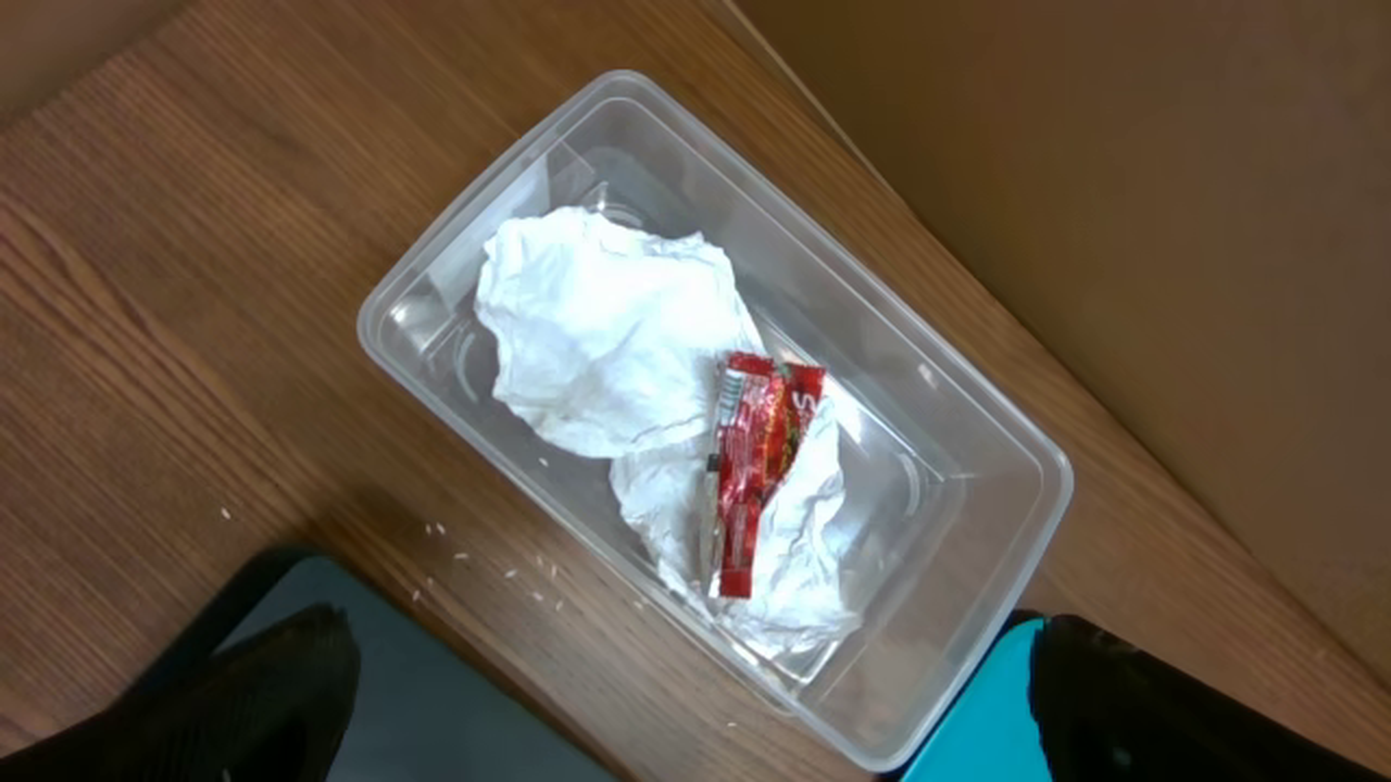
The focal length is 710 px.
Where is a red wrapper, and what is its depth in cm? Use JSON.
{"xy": [770, 392], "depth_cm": 40.1}
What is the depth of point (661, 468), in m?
0.40
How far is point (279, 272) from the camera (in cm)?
39.2
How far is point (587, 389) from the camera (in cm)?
39.5
